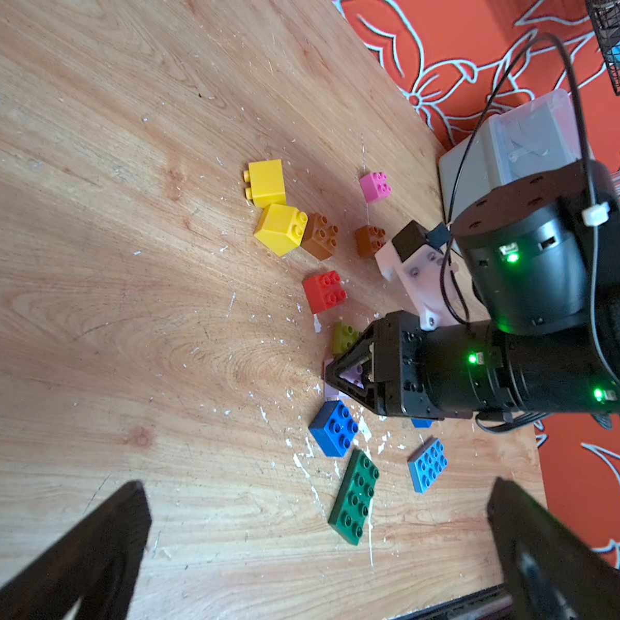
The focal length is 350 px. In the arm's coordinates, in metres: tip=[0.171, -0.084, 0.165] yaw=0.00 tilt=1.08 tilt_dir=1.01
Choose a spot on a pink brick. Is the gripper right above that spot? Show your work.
Pink brick: pixel (374, 182)
Going straight down, the gripper lands at: (125, 470)
Gap right in the image ≈ 0.232 m
Gap up in the image ≈ 0.307 m
Image right, in the arm's axes = (cos(yaw), sin(yaw)) = (cos(0.00), sin(0.00)) = (1.000, 0.000)
Image up, in the arm's axes = (-sin(yaw), cos(yaw)) = (0.000, 1.000)
Move = gap right * image right + gap up * image up = 0.232 * (1.000, 0.000) + 0.307 * (0.000, 1.000) = (0.232, 0.307) m
New position = tip + move = (0.171, -0.084) + (0.232, 0.307) = (0.403, 0.223) m
Length of the move = sqrt(0.232^2 + 0.307^2) = 0.385 m
Lined up (within 0.02 m)? 0.385 >= 0.02, so no
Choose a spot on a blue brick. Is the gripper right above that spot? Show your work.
Blue brick: pixel (332, 427)
Going straight down, the gripper lands at: (125, 470)
Gap right in the image ≈ 0.152 m
Gap up in the image ≈ 0.026 m
Image right, in the arm's axes = (cos(yaw), sin(yaw)) = (cos(0.00), sin(0.00)) = (1.000, 0.000)
Image up, in the arm's axes = (-sin(yaw), cos(yaw)) = (0.000, 1.000)
Move = gap right * image right + gap up * image up = 0.152 * (1.000, 0.000) + 0.026 * (0.000, 1.000) = (0.152, 0.026) m
New position = tip + move = (0.171, -0.084) + (0.152, 0.026) = (0.323, -0.058) m
Length of the move = sqrt(0.152^2 + 0.026^2) = 0.154 m
Lined up (within 0.02 m)? 0.154 >= 0.02, so no
